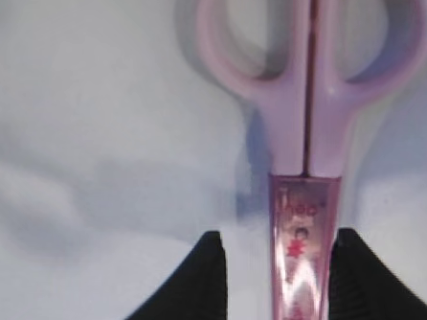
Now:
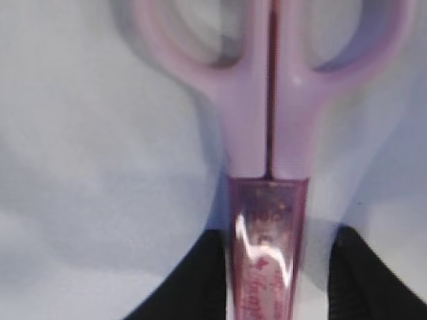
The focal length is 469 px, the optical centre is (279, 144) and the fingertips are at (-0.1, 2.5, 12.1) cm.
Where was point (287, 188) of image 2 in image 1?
[322, 184]
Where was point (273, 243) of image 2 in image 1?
[308, 234]
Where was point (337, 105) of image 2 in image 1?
[366, 113]
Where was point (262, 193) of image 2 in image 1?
[300, 188]
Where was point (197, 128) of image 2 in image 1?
[243, 132]
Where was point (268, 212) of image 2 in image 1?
[304, 206]
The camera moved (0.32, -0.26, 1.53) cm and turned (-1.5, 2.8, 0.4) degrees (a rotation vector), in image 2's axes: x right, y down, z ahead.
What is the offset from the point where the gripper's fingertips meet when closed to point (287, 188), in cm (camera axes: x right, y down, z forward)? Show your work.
In image 1: (322, 184)
Lens distortion: small
With the camera's turn undone = (322, 184) rotated by (1.5, -2.8, -0.4) degrees = (299, 171)
Parallax in y = 171 - 188 = -17 px
Pixels from centre = 171 - 144 = 27 px
Depth = (focal length × move down - pixels from centre × move ahead) / parallax = (469 × (-0.26) - 27 × 1.53) / (-17) = (-121.94 - 41.31) / (-17) = -163.25 / (-17) = 9.6 cm
Right of the camera = (x - centre x) × depth / focal length = (287 - 279) × 9.6 / 469 = 0.2 cm
Down from the camera = (y - centre y) × depth / focal length = (188 - 144) × 9.6 / 469 = 0.9 cm
Offset = (right, down, depth) - fingertips = (0.2, 0.9, 9.6) - (-0.1, 2.5, 12.1) = (0.3, -1.6, -2.5) cm
If I closed now, would that point be between the fingertips? no
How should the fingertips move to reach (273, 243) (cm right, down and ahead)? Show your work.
In image 1: (308, 234)
Lens distortion: small
With the camera's turn undone = (308, 234) rotated by (1.5, -2.8, -0.4) degrees = (286, 221)
Parallax in y = 221 - 243 = -22 px
Pixels from centre = 221 - 144 = 77 px
Depth = (focal length × move down - pixels from centre × move ahead) / parallax = (469 × (-0.26) - 77 × 1.53) / (-22) = (-121.94 - 117.81) / (-22) = -239.75 / (-22) = 10.9 cm
Right of the camera = (x - centre x) × depth / focal length = (273 - 279) × 10.9 / 469 = -0.1 cm
Down from the camera = (y - centre y) × depth / focal length = (243 - 144) × 10.9 / 469 = 2.3 cm
Offset = (right, down, depth) - fingertips = (-0.1, 2.3, 10.9) - (-0.1, 2.5, 12.1) = (0.0, -0.2, -1.2) cm
If I closed now, would that point be between the fingertips? yes
